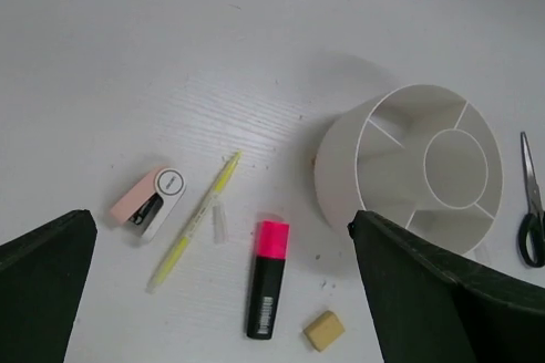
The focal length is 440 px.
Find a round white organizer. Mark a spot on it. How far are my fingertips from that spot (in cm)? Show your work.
Where the fingertips would meet: at (223, 219), depth ~ 14.9 cm
Round white organizer: at (412, 157), depth ~ 33.0 cm
Ahead = object depth - fingertip depth = 33.0 - 14.9 = 18.1 cm
Right of the fingertips ~ 13.7 cm
Down from the fingertips ~ -2.7 cm
Straight-line distance = sqrt(ahead**2 + right**2 + down**2) = sqrt(18.1**2 + 13.7**2 + (-2.7)**2) = 22.9 cm
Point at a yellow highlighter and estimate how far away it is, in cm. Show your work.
Location: (176, 249)
Opposite edges: (149, 291), (241, 152)
Apparent size = sqrt((241 - 149)**2 + (291 - 152)**2) = 167 px
True size ~ 14.6 cm
Depth = focal length * true size / apparent size = 440 * 14.6 / 167 = 38.5 cm
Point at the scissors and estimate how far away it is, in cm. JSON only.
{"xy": [541, 227], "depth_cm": 49.3}
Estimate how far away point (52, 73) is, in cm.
36.0
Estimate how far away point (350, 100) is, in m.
0.443
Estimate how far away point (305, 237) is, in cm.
41.4
